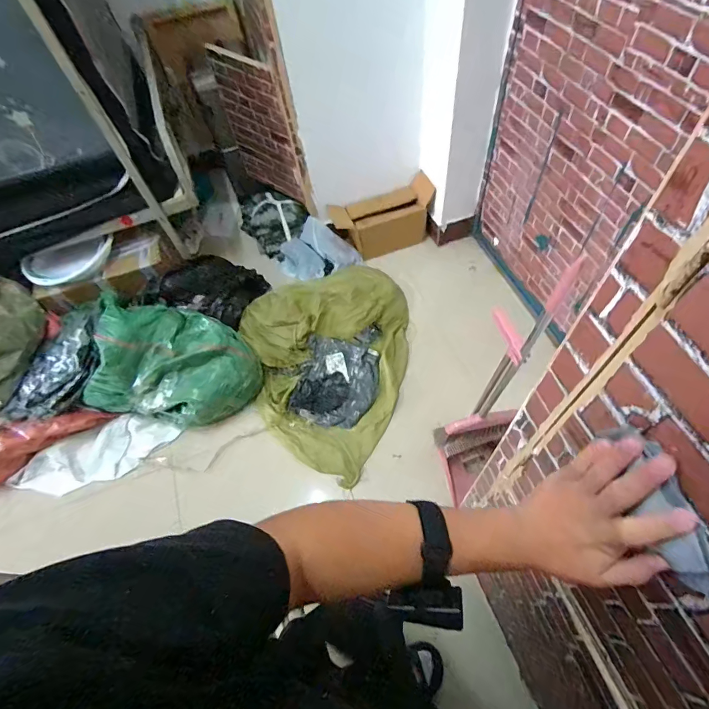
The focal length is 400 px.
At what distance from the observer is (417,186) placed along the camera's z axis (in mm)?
1846

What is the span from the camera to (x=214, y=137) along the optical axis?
2.106 m

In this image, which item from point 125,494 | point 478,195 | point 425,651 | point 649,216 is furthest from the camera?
point 478,195

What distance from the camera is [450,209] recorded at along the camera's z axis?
182.2 centimetres

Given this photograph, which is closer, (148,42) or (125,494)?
(125,494)

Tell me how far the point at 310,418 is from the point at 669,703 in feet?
4.155

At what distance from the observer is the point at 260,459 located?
5.072ft

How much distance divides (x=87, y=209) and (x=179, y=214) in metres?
0.327

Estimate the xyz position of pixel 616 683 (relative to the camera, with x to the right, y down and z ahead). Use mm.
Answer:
(328, 411, 475)

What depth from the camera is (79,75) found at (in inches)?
50.55

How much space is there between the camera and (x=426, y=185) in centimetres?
182.8

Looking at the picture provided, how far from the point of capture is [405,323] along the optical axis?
172.6cm

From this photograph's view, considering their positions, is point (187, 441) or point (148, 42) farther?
point (148, 42)

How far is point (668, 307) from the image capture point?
24.4 cm

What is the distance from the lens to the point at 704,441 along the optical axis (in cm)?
24.8

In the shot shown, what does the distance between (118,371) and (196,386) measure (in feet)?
0.884

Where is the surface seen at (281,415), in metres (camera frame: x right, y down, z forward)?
(-0.279, 0.242, 1.573)

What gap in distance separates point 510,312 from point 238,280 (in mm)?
1238

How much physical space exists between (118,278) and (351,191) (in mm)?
1085

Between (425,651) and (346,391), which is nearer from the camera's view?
(425,651)

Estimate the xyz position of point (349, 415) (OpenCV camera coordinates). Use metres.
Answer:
(-0.014, 0.239, 1.544)

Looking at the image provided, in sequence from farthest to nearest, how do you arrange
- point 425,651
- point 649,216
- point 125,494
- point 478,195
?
point 478,195
point 125,494
point 425,651
point 649,216

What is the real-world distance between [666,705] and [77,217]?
6.877ft
